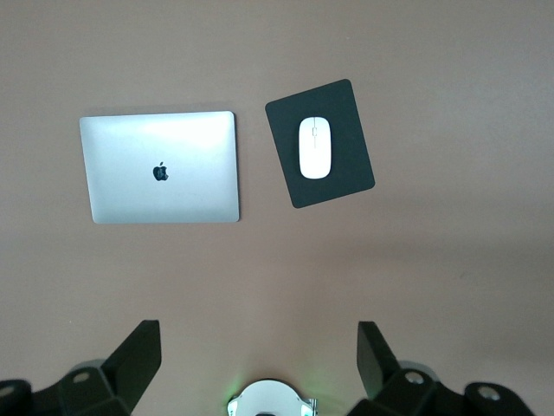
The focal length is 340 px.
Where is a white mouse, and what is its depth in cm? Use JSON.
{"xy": [313, 147], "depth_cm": 61.5}
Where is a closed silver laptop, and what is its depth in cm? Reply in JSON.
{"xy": [162, 167], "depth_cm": 65.1}
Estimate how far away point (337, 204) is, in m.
0.66
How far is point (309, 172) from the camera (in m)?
0.63
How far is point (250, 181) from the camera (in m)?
0.66
